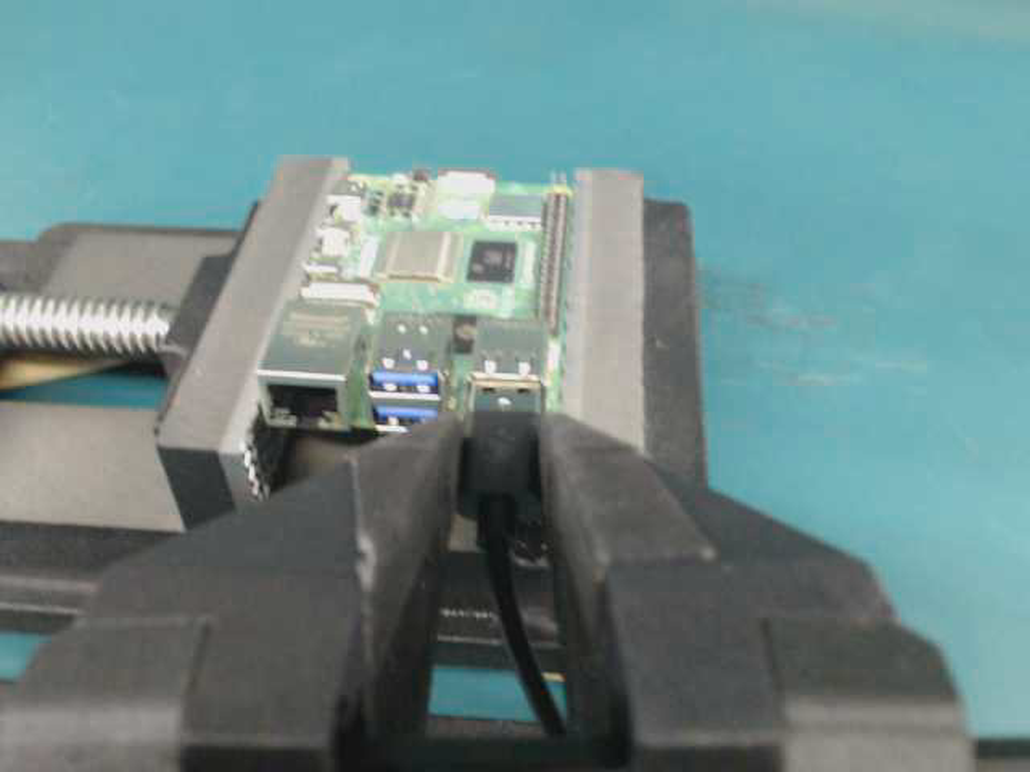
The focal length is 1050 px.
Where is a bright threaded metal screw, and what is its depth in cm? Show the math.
Pixel: (37, 322)
Edges: (84, 354), (88, 298)
Span in the image = √((88 − 84)² + (354 − 298)²) = 56 px
Physical span ≈ 1.3 cm
Distance = focal length × physical span ÷ span in the image = 1050 × 1.3 ÷ 56 = 24.4 cm
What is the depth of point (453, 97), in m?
0.402
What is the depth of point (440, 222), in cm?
24.5
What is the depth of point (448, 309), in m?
0.222
